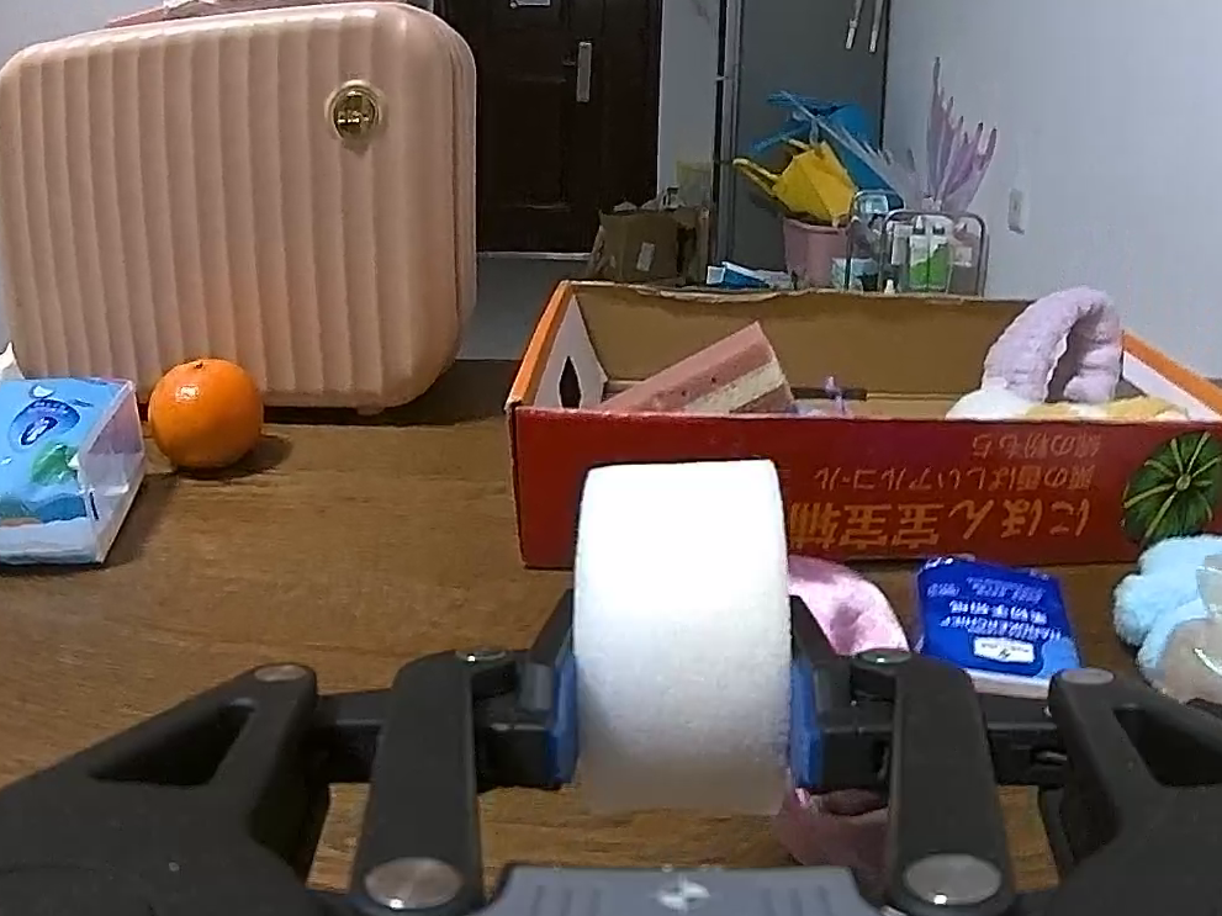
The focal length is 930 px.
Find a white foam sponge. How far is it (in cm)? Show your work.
Position in the image: (681, 551)
Edges: (681, 465), (681, 808)
Span in pixels = 808 − 465 = 343 px
Physical span ≈ 5.1 cm
Distance from the camera = focal length × physical span ÷ span in pixels = 930 × 5.1 ÷ 343 = 13.8 cm
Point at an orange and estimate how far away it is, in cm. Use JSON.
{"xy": [201, 401], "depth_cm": 42.6}
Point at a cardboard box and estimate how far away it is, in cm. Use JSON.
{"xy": [893, 478], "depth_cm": 36.1}
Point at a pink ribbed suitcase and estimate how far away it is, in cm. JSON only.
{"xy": [243, 173], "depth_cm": 45.8}
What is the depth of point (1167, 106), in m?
1.259
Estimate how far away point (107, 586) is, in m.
0.328
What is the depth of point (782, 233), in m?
3.029
